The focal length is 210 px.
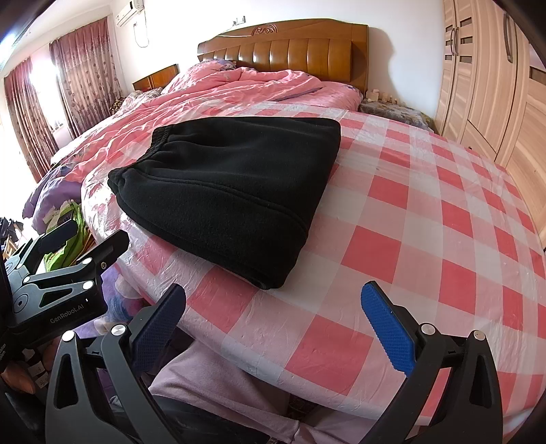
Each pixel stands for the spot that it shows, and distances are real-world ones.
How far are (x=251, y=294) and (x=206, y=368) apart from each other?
0.146 meters

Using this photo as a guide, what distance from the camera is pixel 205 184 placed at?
0.186m

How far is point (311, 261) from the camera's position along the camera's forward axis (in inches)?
7.76

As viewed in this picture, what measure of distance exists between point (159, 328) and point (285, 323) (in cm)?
11.0

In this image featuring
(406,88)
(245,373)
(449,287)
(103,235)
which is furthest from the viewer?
(406,88)

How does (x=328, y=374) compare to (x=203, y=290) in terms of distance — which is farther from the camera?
(x=203, y=290)

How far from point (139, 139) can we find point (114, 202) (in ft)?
1.015

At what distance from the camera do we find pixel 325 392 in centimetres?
11.9

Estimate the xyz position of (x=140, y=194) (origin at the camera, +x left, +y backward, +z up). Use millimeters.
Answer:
(148, -197, 35)

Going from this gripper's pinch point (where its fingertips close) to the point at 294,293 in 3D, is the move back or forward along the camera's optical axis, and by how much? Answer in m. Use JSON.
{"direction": "forward", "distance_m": 0.049}

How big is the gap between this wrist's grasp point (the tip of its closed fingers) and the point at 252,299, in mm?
60

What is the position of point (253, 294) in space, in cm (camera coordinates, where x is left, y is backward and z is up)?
(1.9, -18.1, -6.1)

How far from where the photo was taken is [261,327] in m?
0.160

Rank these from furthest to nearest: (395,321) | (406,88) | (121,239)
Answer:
(406,88)
(121,239)
(395,321)

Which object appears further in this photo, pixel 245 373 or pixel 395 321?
pixel 245 373

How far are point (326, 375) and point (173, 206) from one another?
0.194 m

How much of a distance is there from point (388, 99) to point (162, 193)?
1.750 meters

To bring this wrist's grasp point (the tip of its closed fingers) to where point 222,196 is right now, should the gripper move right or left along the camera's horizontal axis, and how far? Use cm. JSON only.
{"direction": "left", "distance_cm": 4.5}

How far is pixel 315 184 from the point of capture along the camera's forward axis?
20.8 centimetres

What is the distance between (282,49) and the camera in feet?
4.147

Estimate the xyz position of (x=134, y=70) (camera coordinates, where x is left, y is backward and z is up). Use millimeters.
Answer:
(2393, -2247, 2677)

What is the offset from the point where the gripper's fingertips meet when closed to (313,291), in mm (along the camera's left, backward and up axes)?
(-33, -47, -20)

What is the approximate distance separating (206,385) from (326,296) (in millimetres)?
191

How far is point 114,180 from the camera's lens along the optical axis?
0.744 ft

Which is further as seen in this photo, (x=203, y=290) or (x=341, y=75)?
(x=341, y=75)

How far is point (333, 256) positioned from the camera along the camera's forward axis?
0.649 ft

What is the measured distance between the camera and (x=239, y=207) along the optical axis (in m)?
0.169
